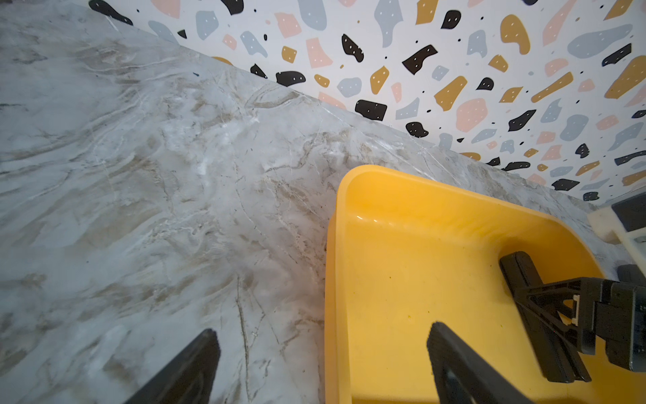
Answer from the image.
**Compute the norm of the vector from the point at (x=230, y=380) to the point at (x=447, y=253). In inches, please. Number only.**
10.6

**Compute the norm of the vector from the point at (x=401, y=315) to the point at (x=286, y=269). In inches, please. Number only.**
4.9

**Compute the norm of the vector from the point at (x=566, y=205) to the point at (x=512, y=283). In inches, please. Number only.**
13.0

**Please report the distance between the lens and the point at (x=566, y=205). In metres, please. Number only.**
0.470

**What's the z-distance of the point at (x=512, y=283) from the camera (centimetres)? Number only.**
29.4

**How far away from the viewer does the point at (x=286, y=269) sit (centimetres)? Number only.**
22.5

